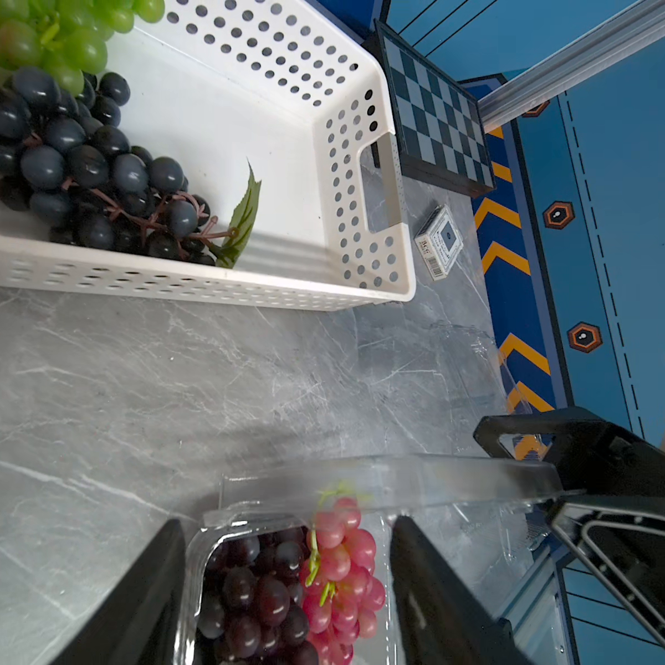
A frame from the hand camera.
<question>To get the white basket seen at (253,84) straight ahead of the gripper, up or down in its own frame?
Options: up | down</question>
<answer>up</answer>
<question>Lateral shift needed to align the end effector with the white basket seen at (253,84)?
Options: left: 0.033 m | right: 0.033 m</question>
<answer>left: 0.033 m</answer>
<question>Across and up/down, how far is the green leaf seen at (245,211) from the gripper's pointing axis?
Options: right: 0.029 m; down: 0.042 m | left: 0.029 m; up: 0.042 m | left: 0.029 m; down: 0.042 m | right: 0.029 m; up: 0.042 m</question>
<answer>left: 0.029 m; up: 0.042 m</answer>
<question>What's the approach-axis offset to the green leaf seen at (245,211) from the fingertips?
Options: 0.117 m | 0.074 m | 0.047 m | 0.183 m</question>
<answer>0.183 m</answer>
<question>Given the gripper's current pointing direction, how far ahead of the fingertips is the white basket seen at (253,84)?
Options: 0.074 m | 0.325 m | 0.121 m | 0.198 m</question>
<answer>0.325 m</answer>
